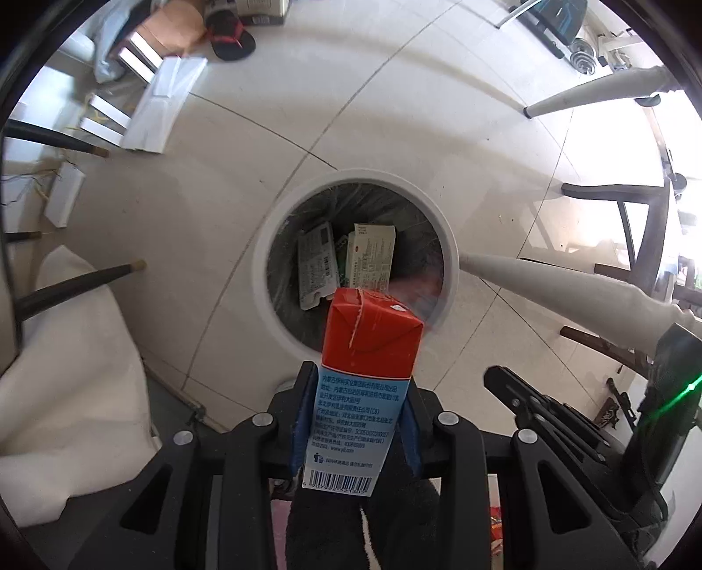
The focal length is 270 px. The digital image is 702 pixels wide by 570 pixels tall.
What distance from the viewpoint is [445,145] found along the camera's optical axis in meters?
0.545

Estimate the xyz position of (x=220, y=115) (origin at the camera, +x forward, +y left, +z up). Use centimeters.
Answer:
(43.5, 29.5, 40.5)

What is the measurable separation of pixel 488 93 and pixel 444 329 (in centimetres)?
69.3

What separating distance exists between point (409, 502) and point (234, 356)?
0.482 metres

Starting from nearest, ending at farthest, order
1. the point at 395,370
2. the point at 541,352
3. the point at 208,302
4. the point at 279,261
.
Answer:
the point at 395,370 → the point at 279,261 → the point at 208,302 → the point at 541,352

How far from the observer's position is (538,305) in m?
0.720

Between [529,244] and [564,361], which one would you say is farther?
[564,361]

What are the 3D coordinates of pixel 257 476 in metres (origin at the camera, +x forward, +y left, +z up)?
(0.052, 0.024, -0.044)

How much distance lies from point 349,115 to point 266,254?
1.377 ft

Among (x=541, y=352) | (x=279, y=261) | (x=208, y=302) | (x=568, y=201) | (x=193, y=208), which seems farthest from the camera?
(x=541, y=352)

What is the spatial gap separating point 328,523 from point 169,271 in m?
0.604

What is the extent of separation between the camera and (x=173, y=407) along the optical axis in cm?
52.4

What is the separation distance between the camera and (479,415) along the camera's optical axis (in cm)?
77.6

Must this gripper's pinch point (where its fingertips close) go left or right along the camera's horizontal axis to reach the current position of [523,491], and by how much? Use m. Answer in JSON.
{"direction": "right", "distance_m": 0.043}

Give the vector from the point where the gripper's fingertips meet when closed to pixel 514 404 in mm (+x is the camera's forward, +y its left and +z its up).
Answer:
(18, -109, -37)

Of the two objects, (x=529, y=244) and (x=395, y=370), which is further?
(x=529, y=244)

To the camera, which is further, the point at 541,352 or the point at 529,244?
the point at 541,352

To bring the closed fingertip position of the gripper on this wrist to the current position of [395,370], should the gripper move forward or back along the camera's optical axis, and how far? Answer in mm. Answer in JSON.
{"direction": "back", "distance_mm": 42}

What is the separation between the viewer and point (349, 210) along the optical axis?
1.279ft

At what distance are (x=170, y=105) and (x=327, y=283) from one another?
554mm

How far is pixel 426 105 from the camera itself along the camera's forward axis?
1.678 ft

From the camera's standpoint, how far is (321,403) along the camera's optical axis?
0.090 meters

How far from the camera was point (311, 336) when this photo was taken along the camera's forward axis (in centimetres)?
35.8

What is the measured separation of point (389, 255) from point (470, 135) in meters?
0.442

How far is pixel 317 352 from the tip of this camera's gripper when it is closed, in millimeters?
208

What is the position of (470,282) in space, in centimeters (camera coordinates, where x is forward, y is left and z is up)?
(64.3, -29.8, 4.1)

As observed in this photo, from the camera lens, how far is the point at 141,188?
434 mm
